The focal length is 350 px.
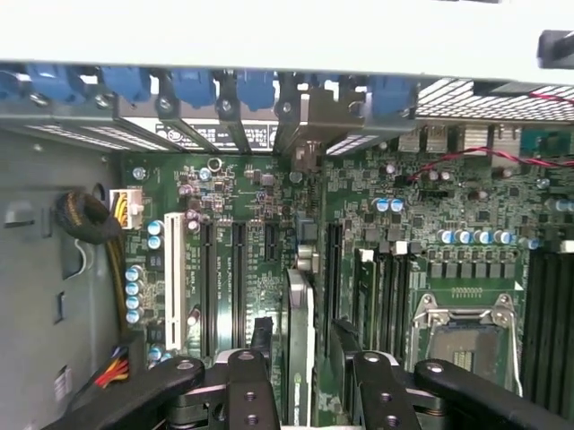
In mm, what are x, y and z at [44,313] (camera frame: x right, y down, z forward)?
(-110, 43, 160)

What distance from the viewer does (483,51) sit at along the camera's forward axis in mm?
81

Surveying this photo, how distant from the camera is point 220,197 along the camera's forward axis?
22.9 centimetres

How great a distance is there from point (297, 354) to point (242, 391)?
82 mm

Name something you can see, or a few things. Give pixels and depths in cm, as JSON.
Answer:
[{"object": "gpu", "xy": [298, 332], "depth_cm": 16.2}, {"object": "motherboard", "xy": [270, 225], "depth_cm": 22.8}]

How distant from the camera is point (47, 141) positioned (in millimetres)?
157

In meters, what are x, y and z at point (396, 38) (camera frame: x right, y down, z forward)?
(0.025, -0.041, 0.080)

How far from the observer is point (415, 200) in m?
0.236

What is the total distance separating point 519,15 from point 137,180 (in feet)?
0.684

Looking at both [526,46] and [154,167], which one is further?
[154,167]

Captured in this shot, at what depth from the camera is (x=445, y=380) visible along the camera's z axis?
9.3cm

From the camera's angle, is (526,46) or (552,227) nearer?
(526,46)

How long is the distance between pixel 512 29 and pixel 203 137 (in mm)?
126

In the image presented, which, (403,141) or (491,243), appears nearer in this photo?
(403,141)

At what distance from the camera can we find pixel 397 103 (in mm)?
113

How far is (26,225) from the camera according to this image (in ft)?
0.481

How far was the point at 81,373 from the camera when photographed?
0.191 metres

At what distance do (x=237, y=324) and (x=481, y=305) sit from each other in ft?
0.555
